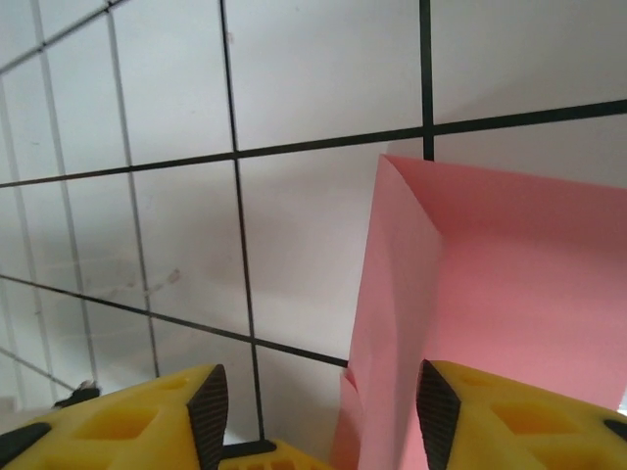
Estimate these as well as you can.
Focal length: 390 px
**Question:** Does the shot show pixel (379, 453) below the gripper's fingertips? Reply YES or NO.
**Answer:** YES

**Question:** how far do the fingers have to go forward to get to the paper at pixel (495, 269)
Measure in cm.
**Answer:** about 5 centimeters

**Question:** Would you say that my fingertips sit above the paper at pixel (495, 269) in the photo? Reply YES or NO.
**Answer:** NO

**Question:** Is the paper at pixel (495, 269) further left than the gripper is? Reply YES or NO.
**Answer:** NO

